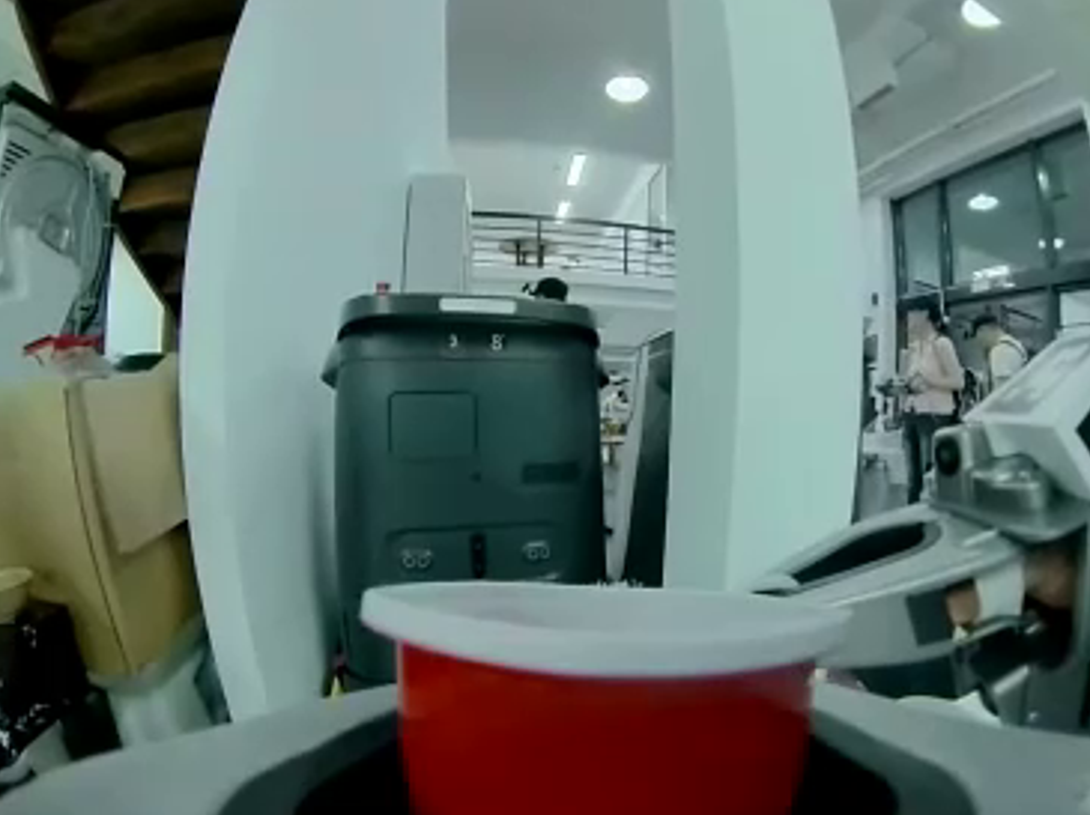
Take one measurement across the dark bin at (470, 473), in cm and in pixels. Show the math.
Real size ~ 52.7 cm
Edges: (334, 488), (600, 484)
Size in the image = sqrt((600 - 334)**2 + (488 - 484)**2) = 266 px
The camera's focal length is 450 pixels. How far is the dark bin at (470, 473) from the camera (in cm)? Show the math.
Depth = focal length * real size / size in the image = 450 * 52.7 / 266 = 89.2 cm
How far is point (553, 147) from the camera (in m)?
4.380
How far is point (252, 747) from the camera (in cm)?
6.1
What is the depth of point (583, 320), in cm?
84.8
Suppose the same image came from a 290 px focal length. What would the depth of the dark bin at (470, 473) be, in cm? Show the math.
Depth = focal length * real size / size in the image = 290 * 52.7 / 266 = 57.5 cm
